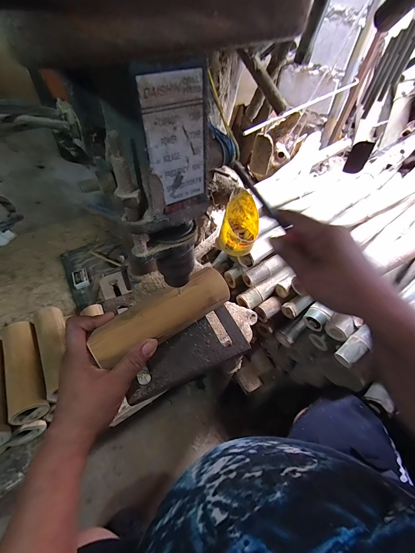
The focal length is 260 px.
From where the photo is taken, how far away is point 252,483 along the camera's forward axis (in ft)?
0.992

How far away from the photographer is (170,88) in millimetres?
147

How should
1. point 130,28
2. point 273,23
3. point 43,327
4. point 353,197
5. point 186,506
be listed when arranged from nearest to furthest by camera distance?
1. point 130,28
2. point 273,23
3. point 186,506
4. point 43,327
5. point 353,197

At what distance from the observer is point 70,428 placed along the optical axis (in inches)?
9.89

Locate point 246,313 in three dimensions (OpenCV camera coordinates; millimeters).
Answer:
(97, 92, 649)

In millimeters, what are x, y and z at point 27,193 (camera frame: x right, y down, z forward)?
(-540, -249, 775)

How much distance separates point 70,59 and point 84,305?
64.0cm

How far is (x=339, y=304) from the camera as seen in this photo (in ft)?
0.788

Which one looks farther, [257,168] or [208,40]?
[257,168]

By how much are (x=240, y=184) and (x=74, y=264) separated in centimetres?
84.0

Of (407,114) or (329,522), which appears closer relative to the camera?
(329,522)

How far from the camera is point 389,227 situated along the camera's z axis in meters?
0.938

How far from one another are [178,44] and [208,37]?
0.54 inches

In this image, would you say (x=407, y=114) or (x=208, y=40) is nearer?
(x=208, y=40)

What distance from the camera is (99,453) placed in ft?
2.911

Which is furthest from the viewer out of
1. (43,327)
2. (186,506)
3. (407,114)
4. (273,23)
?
(407,114)

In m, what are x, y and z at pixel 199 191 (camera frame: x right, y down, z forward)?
(-0.006, -0.067, 0.205)

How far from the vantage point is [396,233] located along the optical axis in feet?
2.992

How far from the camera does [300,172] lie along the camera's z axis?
136.4cm

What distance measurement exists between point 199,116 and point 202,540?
39.2 centimetres

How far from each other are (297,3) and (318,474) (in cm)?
41.0

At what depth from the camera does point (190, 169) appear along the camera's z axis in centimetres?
18.7

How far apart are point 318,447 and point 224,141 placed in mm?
423
